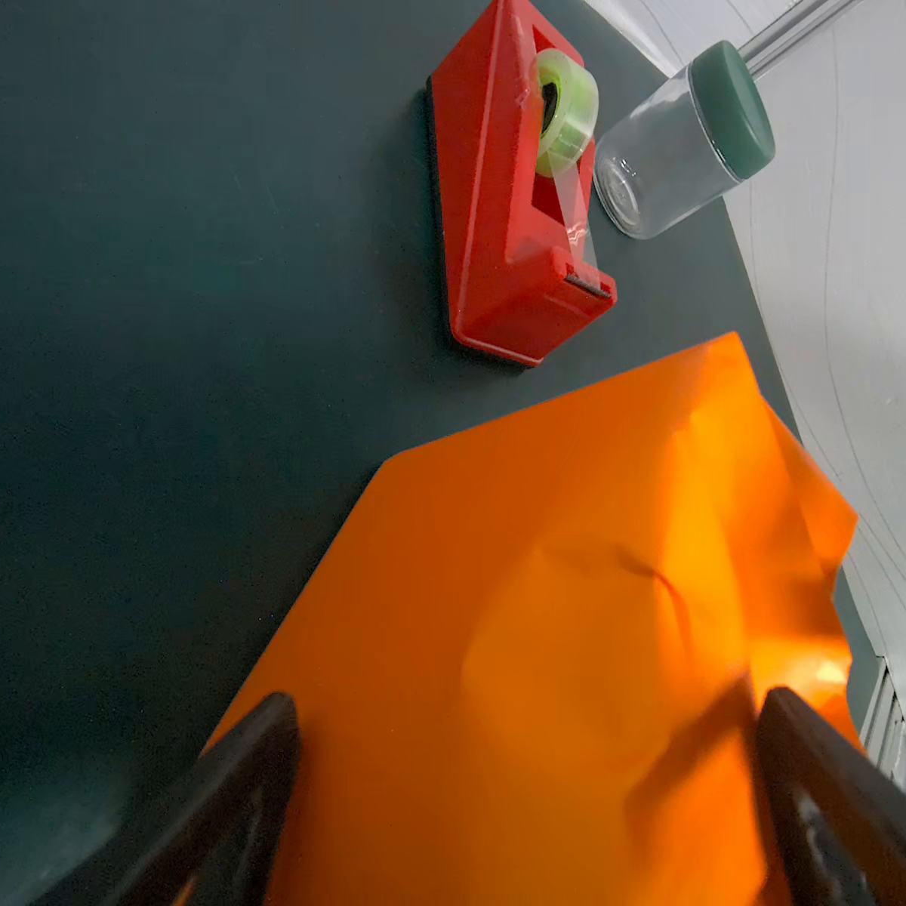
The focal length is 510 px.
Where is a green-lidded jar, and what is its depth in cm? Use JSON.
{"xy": [694, 140], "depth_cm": 34.0}
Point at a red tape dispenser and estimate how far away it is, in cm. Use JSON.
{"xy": [509, 89], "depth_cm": 23.2}
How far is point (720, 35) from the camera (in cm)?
59.9
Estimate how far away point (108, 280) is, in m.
0.152
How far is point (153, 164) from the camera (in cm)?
17.0
